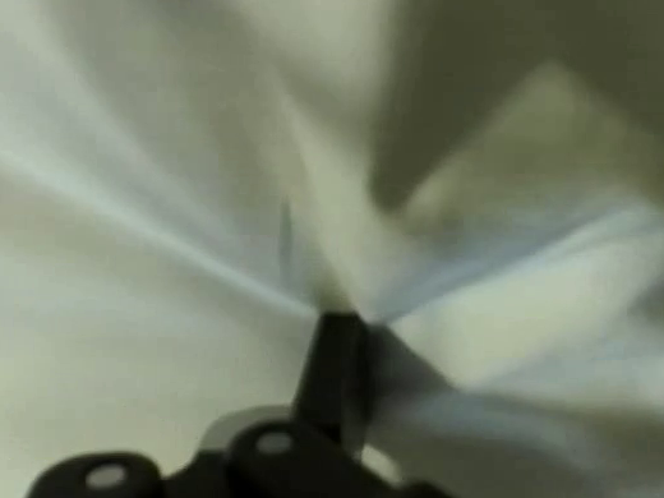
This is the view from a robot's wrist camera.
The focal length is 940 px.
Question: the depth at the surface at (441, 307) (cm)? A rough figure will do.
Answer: About 16 cm.

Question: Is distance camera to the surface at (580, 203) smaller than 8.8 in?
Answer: Yes.

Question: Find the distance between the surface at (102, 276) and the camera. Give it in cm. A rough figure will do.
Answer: About 18 cm.

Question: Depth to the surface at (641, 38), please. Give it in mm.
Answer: About 150 mm.

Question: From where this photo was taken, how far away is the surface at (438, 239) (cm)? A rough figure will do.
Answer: About 15 cm.

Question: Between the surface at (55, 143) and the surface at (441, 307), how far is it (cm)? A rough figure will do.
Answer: About 7 cm.

